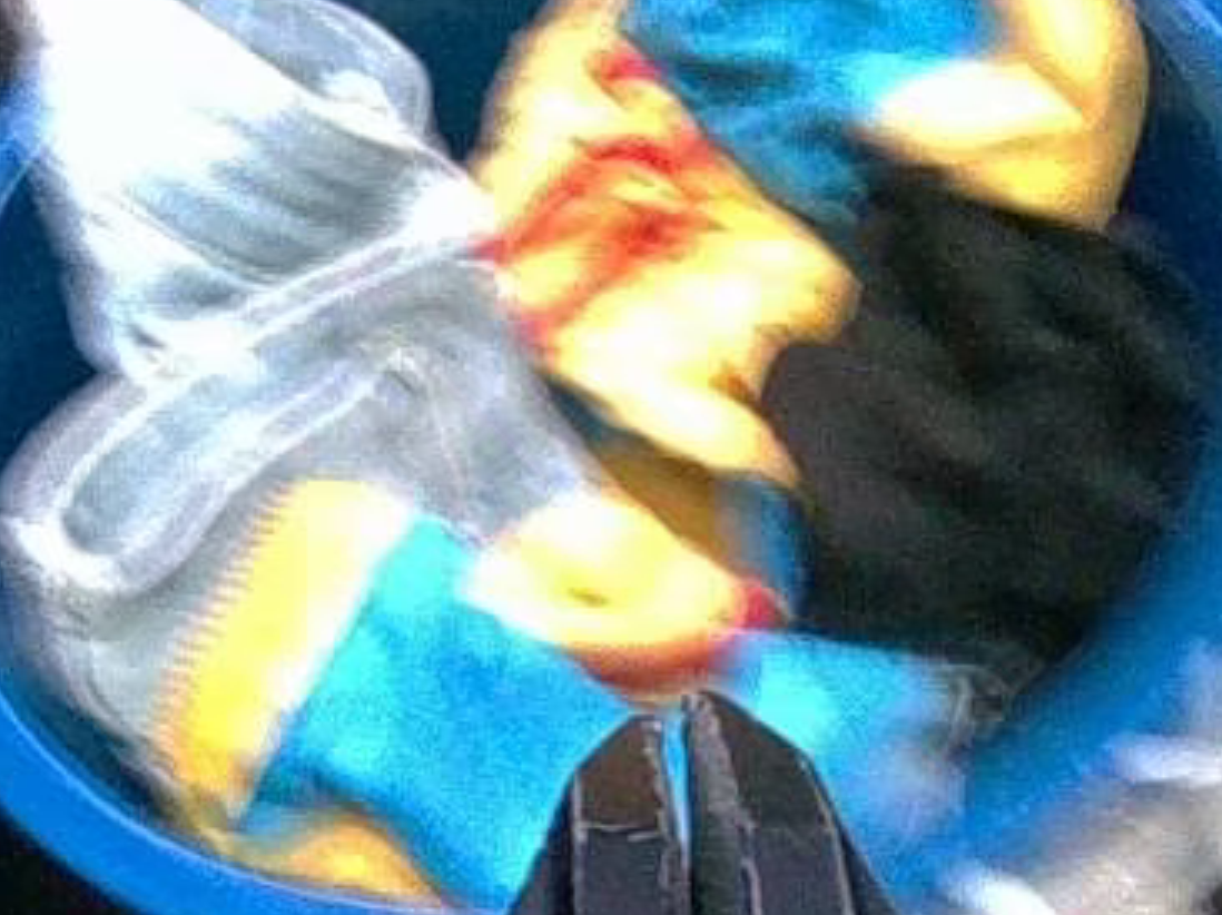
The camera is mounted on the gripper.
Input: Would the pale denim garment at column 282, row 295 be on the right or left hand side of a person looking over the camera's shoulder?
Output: Left
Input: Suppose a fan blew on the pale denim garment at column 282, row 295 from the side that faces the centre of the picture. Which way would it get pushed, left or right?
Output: Left
